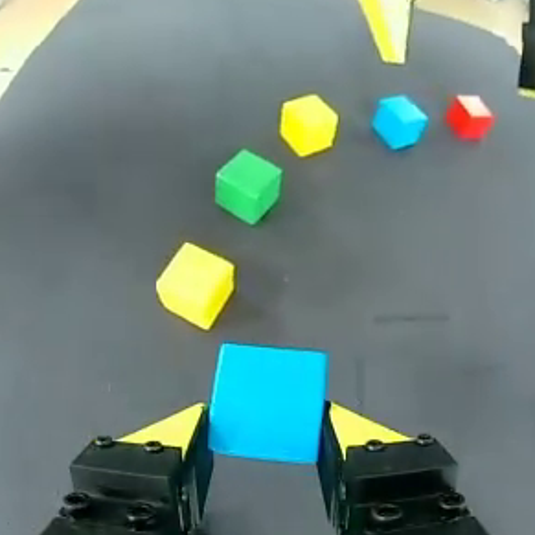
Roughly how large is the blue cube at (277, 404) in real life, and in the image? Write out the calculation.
Actual size ≈ 3.0 cm
Edge pixels: (212, 397), (322, 409)
Size in pixels = √((322 − 212)² + (409 − 397)²) = 111 px
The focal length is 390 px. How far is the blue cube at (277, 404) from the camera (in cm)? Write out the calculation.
Distance from the camera = focal length × actual size ÷ size in pixels = 390 × 3.0 ÷ 111 = 10.5 cm
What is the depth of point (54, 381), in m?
0.19
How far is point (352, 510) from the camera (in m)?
0.06
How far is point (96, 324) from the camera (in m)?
0.21
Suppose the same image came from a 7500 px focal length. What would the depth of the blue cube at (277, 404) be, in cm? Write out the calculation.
Distance from the camera = focal length × actual size ÷ size in pixels = 7500 × 3.0 ÷ 111 = 202.7 cm
